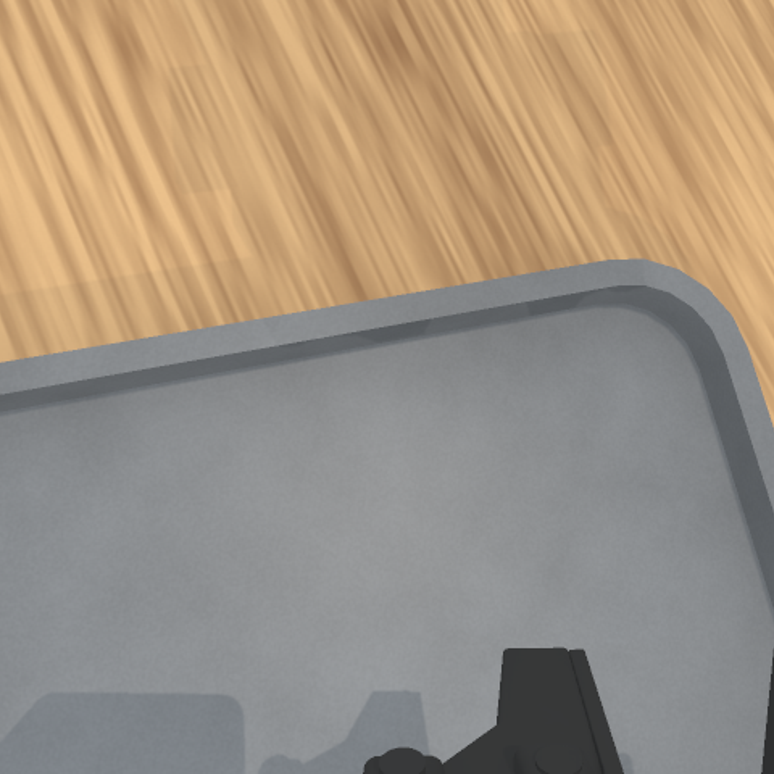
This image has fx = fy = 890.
up/down in my cam frame to face point (x=10, y=207)
A. up
B. down
=> A. up
In your own frame, how far and which ways do you need to move to touch point (x=532, y=362)?
A. left 7 millimetres, then up 22 millimetres, then forward 104 millimetres
B. left 7 millimetres, then down 22 millimetres, then forward 104 millimetres
=> A. left 7 millimetres, then up 22 millimetres, then forward 104 millimetres
left or right of the jaws: the tray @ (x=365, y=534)
A. right
B. left
=> B. left
how far left-right is point (x=724, y=510) relative to the hand
A. left 38 millimetres
B. right 38 millimetres
=> B. right 38 millimetres
Find the left/right offset of point (x=10, y=207) relative to the tips of the gripper.
A. right 125 millimetres
B. left 125 millimetres
=> B. left 125 millimetres
